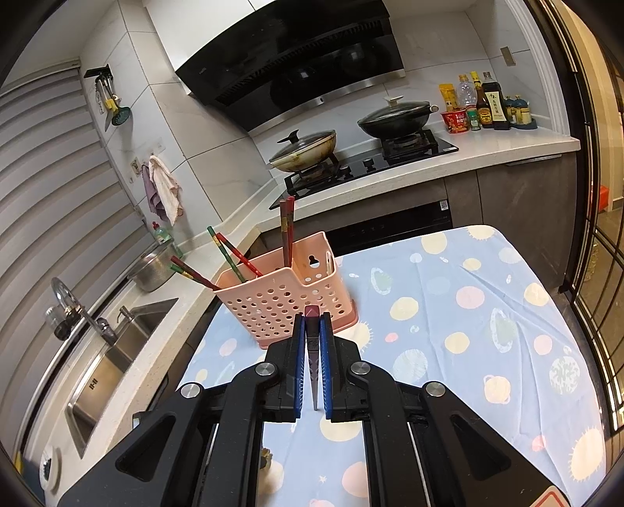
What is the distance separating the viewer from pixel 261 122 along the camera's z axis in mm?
1115

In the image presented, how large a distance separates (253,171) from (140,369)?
1083mm

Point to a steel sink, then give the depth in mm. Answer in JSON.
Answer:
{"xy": [117, 351], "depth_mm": 636}

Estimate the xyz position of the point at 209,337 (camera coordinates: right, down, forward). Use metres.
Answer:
(-0.242, 0.174, 0.506)

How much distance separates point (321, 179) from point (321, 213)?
0.779 feet

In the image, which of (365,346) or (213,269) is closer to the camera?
(365,346)

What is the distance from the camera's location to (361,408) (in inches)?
2.47

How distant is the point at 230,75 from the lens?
0.76 metres

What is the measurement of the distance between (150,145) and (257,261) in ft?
2.81

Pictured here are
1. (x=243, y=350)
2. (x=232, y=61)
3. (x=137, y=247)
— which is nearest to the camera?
(x=243, y=350)

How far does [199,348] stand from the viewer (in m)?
0.48

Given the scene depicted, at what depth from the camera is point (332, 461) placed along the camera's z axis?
206mm

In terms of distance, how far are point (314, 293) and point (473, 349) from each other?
0.23 meters

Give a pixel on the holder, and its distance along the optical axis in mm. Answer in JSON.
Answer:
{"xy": [281, 304], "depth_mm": 350}

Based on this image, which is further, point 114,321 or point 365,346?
point 114,321

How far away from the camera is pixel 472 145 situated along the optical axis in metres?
0.65

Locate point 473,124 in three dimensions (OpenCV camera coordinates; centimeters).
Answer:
(72.6, -62.2, 78.5)

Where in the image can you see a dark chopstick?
(313, 351)

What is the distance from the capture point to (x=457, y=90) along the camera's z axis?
0.81 metres

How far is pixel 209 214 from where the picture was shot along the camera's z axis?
0.91 m
